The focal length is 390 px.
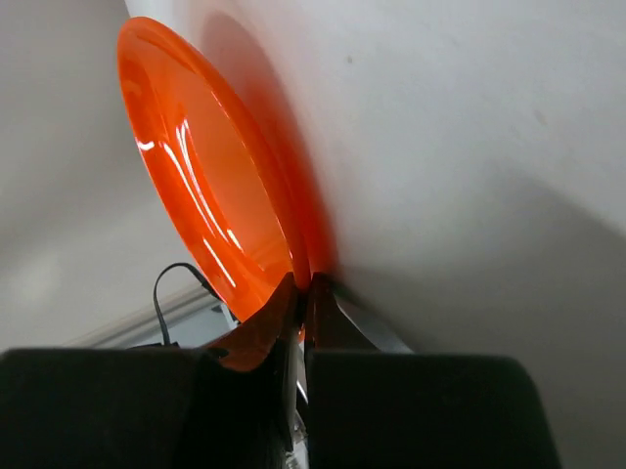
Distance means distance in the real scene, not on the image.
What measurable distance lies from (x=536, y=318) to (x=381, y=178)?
0.041 m

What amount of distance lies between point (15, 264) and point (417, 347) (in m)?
0.582

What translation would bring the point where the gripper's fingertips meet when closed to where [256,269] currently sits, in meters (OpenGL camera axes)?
(-0.028, 0.000, -0.050)

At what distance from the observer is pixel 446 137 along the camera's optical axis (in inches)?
2.45

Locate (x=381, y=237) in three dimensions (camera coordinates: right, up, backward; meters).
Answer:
(0.015, -0.002, -0.095)

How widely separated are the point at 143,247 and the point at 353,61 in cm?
58.8

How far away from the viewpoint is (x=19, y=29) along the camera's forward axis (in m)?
0.348

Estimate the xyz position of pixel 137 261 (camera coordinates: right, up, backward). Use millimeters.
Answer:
(-290, -47, -601)

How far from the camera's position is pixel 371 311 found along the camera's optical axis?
0.390 feet

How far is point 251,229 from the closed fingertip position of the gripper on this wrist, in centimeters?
4.9

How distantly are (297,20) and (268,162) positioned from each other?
0.039 m

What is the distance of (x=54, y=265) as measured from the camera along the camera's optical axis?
0.530 meters

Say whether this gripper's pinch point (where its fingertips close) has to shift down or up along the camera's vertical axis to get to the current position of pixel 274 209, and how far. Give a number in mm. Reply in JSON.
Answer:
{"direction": "up", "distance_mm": 26}

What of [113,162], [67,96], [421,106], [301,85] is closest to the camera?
[421,106]

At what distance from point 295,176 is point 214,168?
75 mm

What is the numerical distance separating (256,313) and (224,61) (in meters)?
0.101

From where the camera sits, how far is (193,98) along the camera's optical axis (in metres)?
0.164

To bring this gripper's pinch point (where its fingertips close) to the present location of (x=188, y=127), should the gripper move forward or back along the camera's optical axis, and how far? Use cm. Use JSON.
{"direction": "forward", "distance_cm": 3.8}

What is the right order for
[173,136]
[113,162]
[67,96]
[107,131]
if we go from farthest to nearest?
[113,162] > [107,131] > [67,96] > [173,136]

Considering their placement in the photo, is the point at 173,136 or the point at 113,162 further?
the point at 113,162

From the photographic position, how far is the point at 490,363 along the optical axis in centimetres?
3.3

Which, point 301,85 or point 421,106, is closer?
point 421,106

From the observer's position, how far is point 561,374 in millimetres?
60

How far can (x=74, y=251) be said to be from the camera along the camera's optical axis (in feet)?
1.746

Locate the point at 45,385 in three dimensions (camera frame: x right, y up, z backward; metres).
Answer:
(-0.023, -0.013, -0.032)

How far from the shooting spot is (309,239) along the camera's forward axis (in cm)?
14.3
